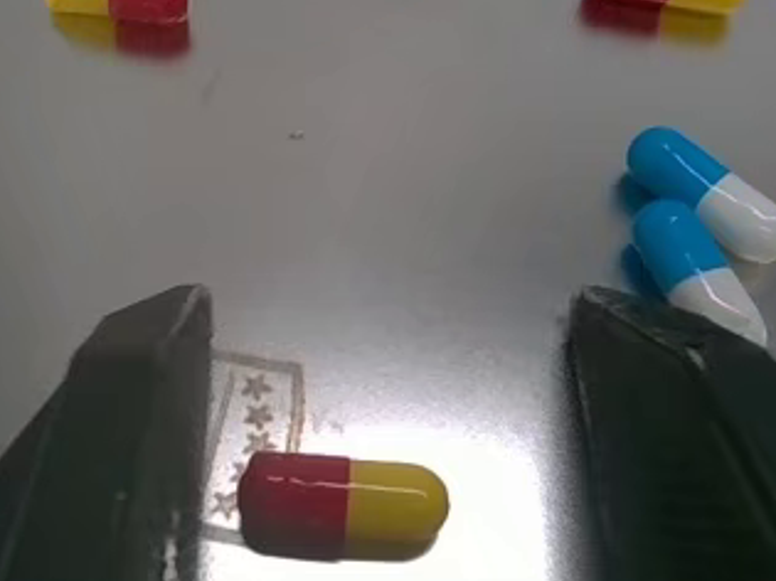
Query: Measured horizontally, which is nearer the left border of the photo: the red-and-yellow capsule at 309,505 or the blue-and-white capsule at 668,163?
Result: The red-and-yellow capsule.
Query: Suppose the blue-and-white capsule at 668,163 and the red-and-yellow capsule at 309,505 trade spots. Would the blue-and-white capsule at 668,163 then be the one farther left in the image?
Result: Yes.
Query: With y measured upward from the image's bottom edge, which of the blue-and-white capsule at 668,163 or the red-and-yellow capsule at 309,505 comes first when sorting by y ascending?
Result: The red-and-yellow capsule.
